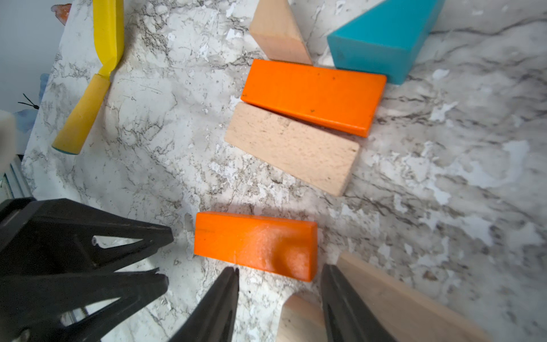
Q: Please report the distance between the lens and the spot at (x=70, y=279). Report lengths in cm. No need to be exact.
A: The camera is 9 centimetres from the spot at (x=70, y=279).
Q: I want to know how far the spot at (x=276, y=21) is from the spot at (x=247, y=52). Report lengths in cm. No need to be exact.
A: Looks like 5 centimetres.
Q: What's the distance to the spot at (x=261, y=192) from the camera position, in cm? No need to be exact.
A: About 13 centimetres.
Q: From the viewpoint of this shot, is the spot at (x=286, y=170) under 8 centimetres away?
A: no
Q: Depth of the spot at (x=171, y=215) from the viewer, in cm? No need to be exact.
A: Its depth is about 17 centimetres.
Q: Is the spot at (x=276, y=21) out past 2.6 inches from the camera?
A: yes
